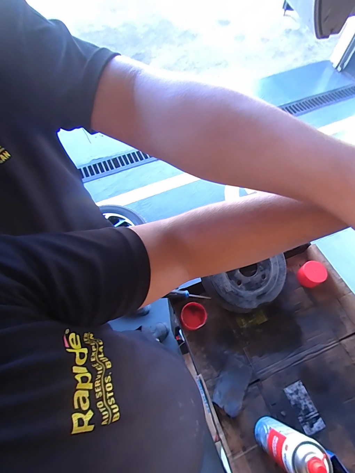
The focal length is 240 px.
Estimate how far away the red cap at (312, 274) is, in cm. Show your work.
Endpoints: (298, 281), (324, 266)
True size ≈ 8.6 cm
Size in pixels = √((324 − 298)² + (281 − 266)²) = 30 px
Distance from the camera = focal length × true size ÷ size in pixels = 240 × 8.6 ÷ 30 = 68.8 cm
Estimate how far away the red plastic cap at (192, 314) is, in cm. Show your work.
Endpoints: (193, 301), (193, 330)
True size ≈ 7.7 cm
Size in pixels = 330 − 301 = 29 px
Distance from the camera = focal length × true size ÷ size in pixels = 240 × 7.7 ÷ 29 = 63.7 cm
